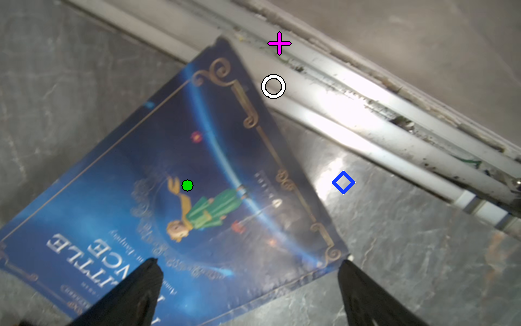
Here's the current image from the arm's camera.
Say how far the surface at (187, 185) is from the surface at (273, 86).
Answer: Roughly 3.8 inches.
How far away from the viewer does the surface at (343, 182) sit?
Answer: Roughly 4.6 inches.
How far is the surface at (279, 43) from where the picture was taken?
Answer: Roughly 5.5 inches.
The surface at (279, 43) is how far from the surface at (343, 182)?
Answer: Roughly 4.2 inches.
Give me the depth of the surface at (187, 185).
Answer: Roughly 4.2 inches.
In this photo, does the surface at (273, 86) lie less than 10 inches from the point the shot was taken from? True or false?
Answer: True.
